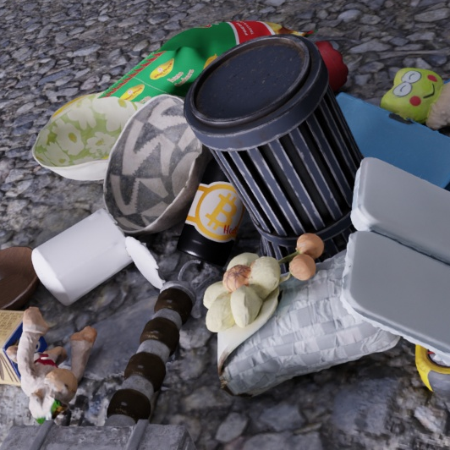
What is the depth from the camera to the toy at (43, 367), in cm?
76.9
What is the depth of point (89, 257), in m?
0.833
